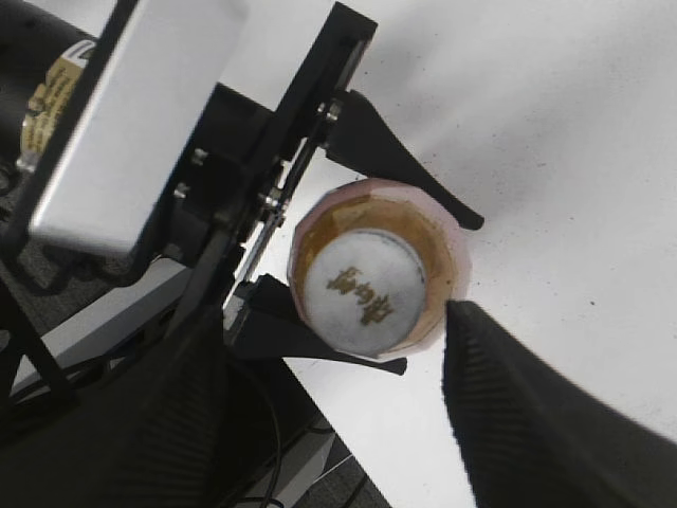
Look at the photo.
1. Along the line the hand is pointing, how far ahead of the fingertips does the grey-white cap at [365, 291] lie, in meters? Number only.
0.007
